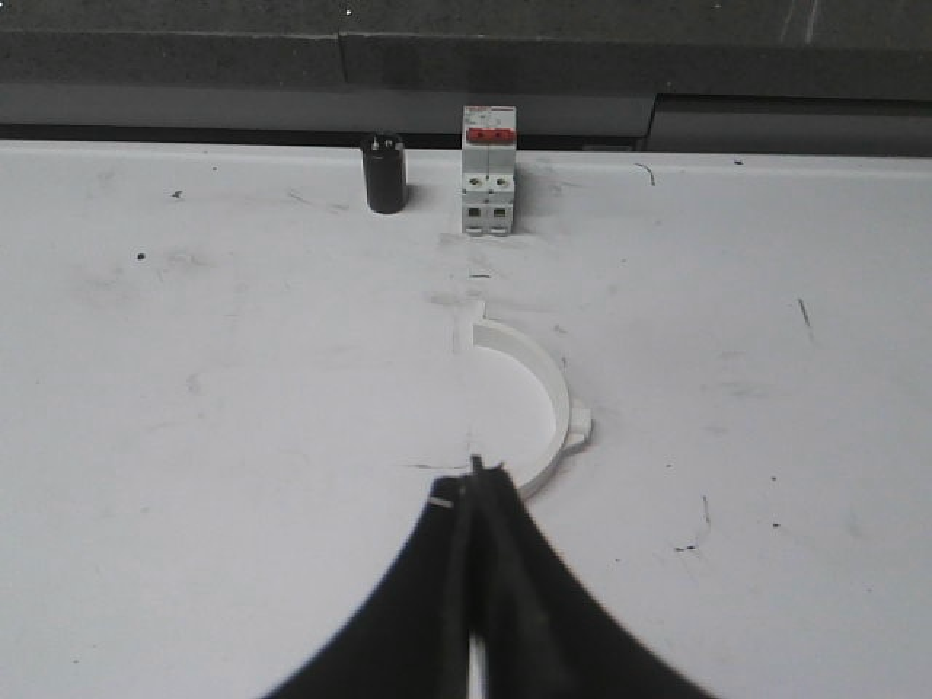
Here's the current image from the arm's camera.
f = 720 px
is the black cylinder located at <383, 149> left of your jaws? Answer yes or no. yes
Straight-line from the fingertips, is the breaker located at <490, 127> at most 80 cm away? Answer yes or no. yes
